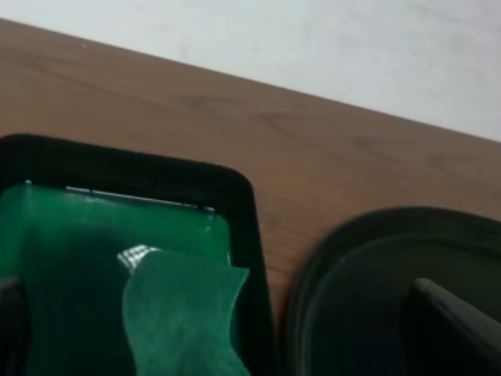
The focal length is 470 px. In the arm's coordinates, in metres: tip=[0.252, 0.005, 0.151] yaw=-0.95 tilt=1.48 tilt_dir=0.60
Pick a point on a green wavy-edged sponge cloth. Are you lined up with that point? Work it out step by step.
Green wavy-edged sponge cloth: pixel (183, 324)
Spot straight below the gripper: below the picture
Error right in the picture ≈ 0.014 m
Error up in the picture ≈ 0.097 m
Picture right, in the arm's axes = (cos(yaw), sin(yaw)) = (cos(-0.95), sin(-0.95)) = (0.582, -0.813)
Picture up, in the arm's axes = (-sin(yaw), cos(yaw)) = (0.813, 0.582)
Move = error right × picture right + error up × picture up = 0.014 × (0.582, -0.813) + 0.097 × (0.813, 0.582) = (0.087, 0.045) m
New position = tip + move = (0.252, 0.005) + (0.087, 0.045) = (0.339, 0.050) m
Length of the move = √(0.087² + 0.045²) = 0.098 m
Lined up (within 0.02 m)? 0.098 ≥ 0.02, so no
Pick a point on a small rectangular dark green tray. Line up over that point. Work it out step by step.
Small rectangular dark green tray: pixel (248, 216)
Spot straight below the gripper: below the picture
Error right in the picture ≈ 0.055 m
Error up in the picture ≈ 0.193 m
Picture right, in the arm's axes = (cos(yaw), sin(yaw)) = (cos(-0.95), sin(-0.95)) = (0.582, -0.813)
Picture up, in the arm's axes = (-sin(yaw), cos(yaw)) = (0.813, 0.582)
Move = error right × picture right + error up × picture up = 0.055 × (0.582, -0.813) + 0.193 × (0.813, 0.582) = (0.189, 0.068) m
New position = tip + move = (0.252, 0.005) + (0.189, 0.068) = (0.441, 0.073) m
Length of the move = √(0.189² + 0.068²) = 0.201 m
Lined up to begin with (within 0.02 m)? 0.201 ≥ 0.02, so no
